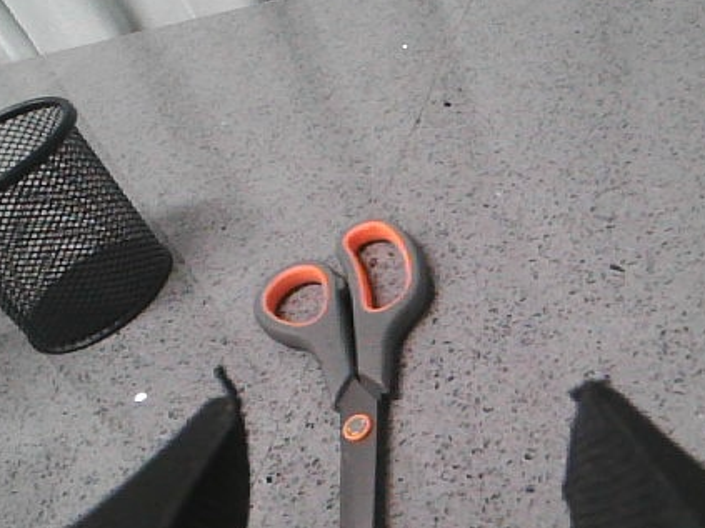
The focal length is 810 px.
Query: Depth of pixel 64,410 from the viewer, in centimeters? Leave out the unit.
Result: 38.7
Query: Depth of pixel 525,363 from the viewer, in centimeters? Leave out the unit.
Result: 29.7
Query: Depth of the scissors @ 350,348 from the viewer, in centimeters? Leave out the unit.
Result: 33.0
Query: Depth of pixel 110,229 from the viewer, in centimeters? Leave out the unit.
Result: 42.0
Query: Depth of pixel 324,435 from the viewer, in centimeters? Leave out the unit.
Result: 31.2
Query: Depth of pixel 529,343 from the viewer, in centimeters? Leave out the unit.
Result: 30.3
